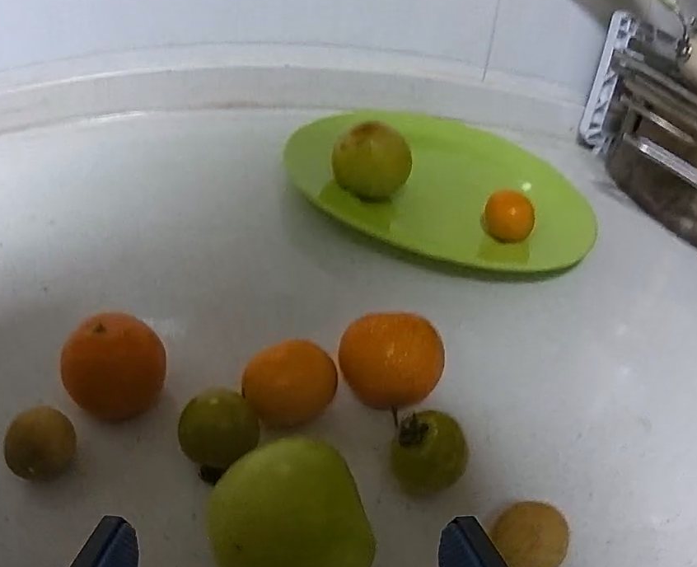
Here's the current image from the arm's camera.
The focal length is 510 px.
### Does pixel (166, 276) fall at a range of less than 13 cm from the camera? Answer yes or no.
no

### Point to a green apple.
(292, 524)

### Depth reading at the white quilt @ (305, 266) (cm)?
No white quilt in view, so I can't say.

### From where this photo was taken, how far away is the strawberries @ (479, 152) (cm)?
No strawberries in view, so I can't say.

